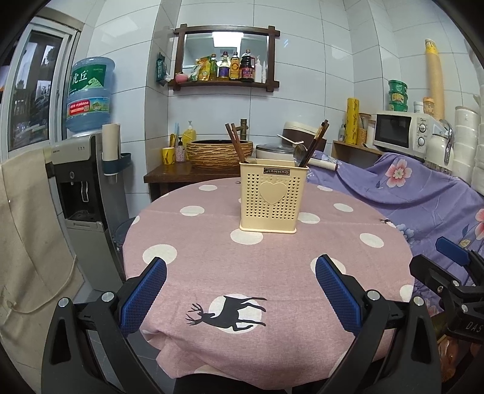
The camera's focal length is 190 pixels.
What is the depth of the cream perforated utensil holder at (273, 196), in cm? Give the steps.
Real span: about 13.1 cm
Edges: (241, 194), (301, 198)
Apparent span = sqrt((301 - 241)^2 + (198 - 194)^2) = 60 px
Depth = focal length * real span / apparent span = 190 * 13.1 / 60 = 41.5 cm
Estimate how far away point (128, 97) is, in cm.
74.9
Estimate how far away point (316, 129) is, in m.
1.138
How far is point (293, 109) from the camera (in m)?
1.235
